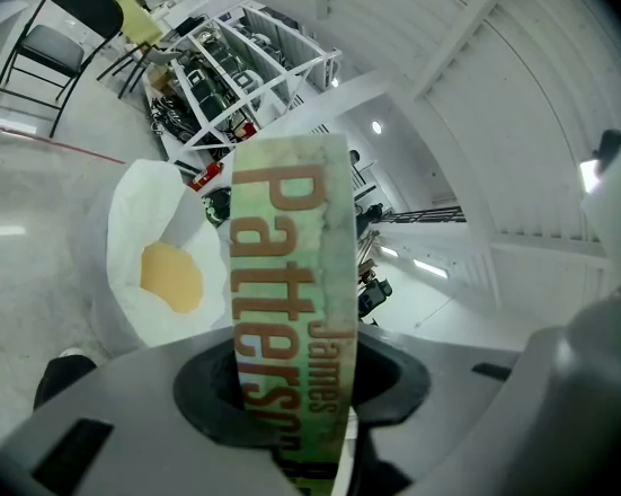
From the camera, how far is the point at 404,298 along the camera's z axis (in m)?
3.904

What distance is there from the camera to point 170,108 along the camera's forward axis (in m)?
1.203

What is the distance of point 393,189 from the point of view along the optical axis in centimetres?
795.4

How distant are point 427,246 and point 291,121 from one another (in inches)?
156.81

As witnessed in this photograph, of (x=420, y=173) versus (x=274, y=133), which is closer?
(x=274, y=133)

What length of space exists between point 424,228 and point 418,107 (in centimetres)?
281.2

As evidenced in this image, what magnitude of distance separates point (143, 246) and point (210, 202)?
3.780 ft

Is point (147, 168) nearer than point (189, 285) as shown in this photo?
Yes

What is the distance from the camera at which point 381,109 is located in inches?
220.57

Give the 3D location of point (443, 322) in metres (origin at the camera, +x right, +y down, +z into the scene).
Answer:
(2.503, 1.431, 2.664)

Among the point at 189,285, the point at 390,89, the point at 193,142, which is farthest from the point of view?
the point at 390,89

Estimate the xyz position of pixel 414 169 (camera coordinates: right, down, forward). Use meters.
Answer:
(4.924, -3.606, 6.919)

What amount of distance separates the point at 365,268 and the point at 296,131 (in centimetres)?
315.1

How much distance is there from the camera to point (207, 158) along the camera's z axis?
1.883 meters

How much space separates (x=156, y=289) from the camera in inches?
22.20

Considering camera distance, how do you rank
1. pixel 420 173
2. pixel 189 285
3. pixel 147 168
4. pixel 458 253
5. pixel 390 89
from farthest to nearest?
pixel 420 173 → pixel 458 253 → pixel 390 89 → pixel 189 285 → pixel 147 168

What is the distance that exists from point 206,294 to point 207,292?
19 mm

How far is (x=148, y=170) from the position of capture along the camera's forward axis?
43.7 cm

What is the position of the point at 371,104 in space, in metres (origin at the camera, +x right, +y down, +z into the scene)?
(2.697, -6.061, 5.694)

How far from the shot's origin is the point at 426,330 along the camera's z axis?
2.768 m

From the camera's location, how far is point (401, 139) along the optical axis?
6053 millimetres

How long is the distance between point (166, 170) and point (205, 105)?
1365 mm

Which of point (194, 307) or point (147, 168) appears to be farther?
point (194, 307)
